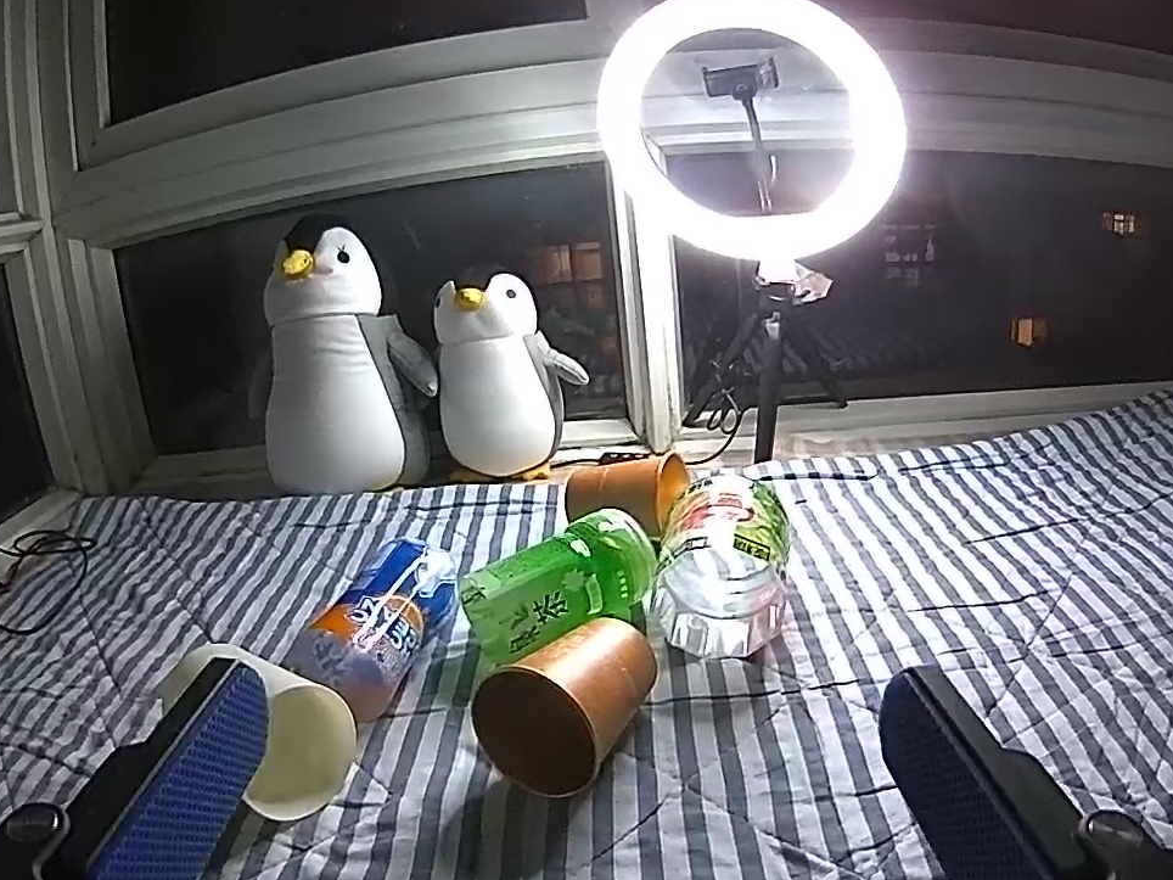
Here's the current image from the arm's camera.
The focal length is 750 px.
If the image is revealed gradually from the bottom up, which of the brown cup at x=583, y=708 or the green bottle at x=590, y=571 appears first? Format: JSON
Answer:
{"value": "the brown cup"}
Turn the image a quarter turn anticlockwise: which of the green bottle at x=590, y=571 or the brown cup at x=583, y=708 is then nearer the right-hand edge? Format: JSON
Answer:
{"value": "the brown cup"}
